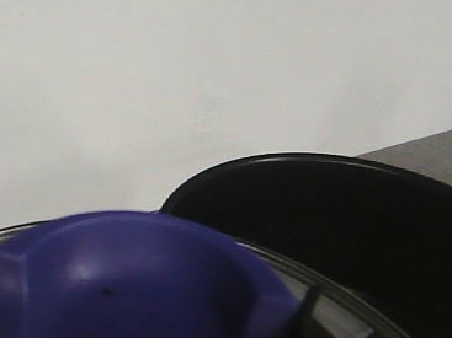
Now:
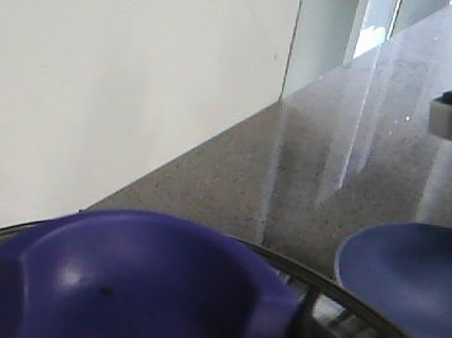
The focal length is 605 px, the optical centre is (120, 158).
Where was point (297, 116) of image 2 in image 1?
out of view
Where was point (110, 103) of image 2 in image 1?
[358, 74]
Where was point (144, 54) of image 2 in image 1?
[397, 34]
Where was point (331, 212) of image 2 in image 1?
out of view
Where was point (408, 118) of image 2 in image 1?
out of view
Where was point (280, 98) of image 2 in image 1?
out of view
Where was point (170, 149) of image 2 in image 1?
[410, 130]
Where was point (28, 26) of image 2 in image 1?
out of view
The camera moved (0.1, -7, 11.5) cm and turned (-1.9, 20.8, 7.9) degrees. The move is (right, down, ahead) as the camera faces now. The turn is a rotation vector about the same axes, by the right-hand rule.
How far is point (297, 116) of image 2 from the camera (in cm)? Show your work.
In image 1: out of view, so can't triangulate
Depth by eye ≈ 71.5 cm
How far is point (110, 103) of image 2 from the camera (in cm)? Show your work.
In image 1: (358, 74)
Lens distortion: small
With the camera's turn undone = (358, 74) rotated by (1.9, -20.8, -7.9) degrees = (114, 44)
Disparity in y = 44 − 103 = -59 px
Pixels from centre = 44 − 158 = -114 px
Depth = (focal length × move down − pixels from centre × move ahead) ÷ disparity = (605 × (-7) − (-114) × 11.5) ÷ (-59) = (-4235 − (-1311)) ÷ (-59) = -2924 ÷ (-59) = 49.6 cm
